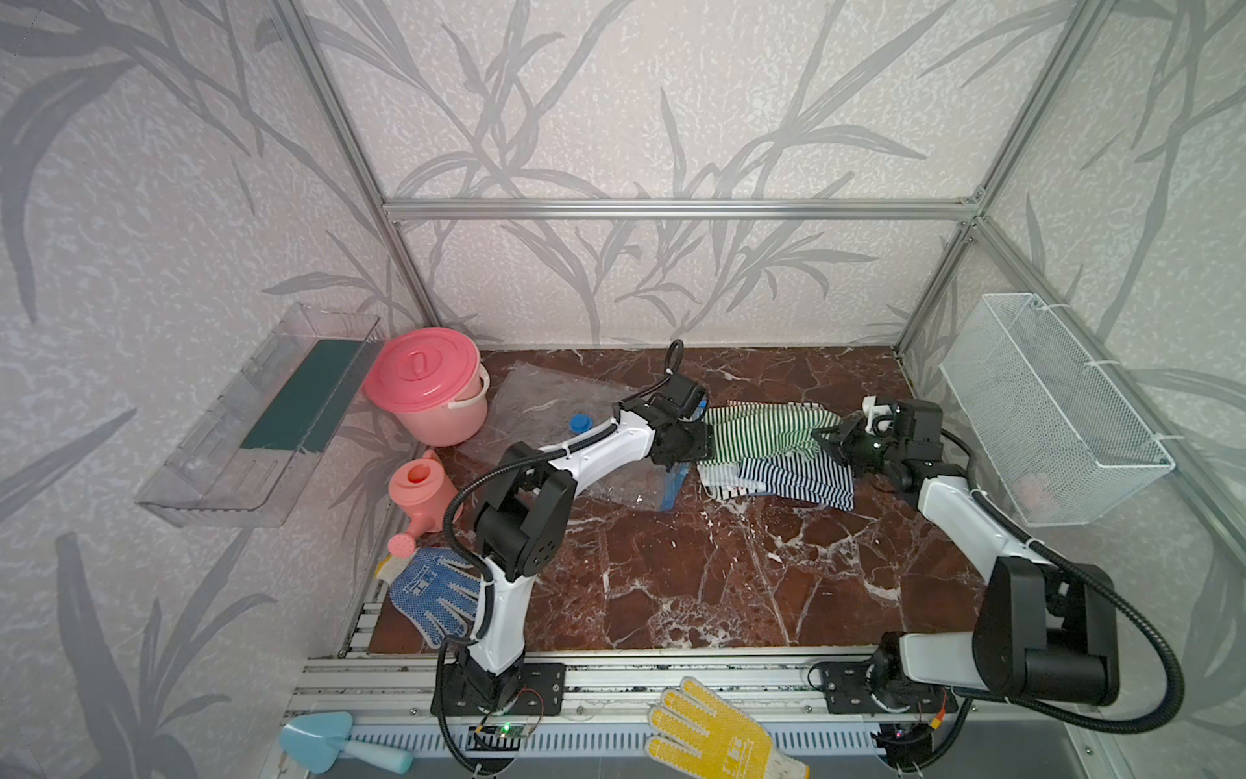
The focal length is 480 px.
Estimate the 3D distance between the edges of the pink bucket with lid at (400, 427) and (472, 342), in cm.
22.5
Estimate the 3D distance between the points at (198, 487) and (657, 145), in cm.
86.4
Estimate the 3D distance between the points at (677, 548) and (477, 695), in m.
0.392
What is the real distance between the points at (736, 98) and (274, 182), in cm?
74.7
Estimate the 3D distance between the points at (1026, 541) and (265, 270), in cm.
102.4
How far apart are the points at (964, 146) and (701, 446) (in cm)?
74.1
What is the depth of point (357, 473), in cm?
91.6
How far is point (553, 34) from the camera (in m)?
0.755
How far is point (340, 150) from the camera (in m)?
0.848
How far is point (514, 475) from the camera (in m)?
0.532
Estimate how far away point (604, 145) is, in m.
0.885
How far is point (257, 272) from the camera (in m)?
0.687
